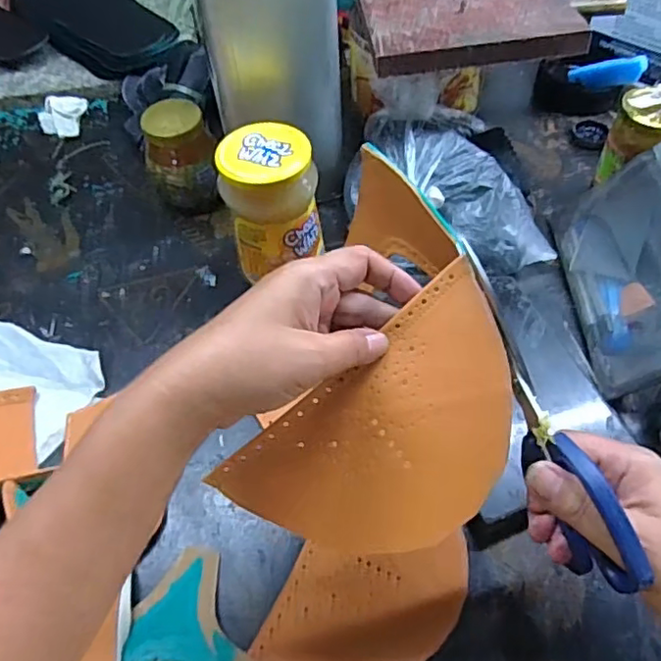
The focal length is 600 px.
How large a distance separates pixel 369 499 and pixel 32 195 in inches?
20.20

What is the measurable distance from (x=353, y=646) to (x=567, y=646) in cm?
13.3

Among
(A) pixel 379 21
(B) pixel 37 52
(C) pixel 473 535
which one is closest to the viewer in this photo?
(C) pixel 473 535

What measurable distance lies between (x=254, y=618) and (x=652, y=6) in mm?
731

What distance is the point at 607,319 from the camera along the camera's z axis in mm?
488

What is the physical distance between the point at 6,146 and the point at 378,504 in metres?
0.618

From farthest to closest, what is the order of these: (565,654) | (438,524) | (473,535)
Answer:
1. (473,535)
2. (565,654)
3. (438,524)

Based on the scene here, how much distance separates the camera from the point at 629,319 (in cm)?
47.8

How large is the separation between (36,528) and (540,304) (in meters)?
0.419

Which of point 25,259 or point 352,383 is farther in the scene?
point 25,259

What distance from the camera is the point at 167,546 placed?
0.424 meters

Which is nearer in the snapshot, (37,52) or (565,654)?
(565,654)

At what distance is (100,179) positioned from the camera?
65.6 centimetres

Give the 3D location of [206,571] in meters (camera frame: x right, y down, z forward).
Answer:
(-0.082, 0.160, 0.408)

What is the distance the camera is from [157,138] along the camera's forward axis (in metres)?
0.560

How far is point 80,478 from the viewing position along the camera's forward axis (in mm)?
259

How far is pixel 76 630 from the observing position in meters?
0.260

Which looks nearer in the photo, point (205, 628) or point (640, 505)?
point (640, 505)

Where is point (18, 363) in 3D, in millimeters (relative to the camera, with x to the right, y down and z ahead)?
(-264, 28, 525)

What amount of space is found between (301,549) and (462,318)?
0.198 metres

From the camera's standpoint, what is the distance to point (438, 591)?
38.8 centimetres

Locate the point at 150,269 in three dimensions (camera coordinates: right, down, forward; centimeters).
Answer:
(-16.9, -5.8, 57.8)

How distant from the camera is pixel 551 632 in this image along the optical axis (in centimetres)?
37.3
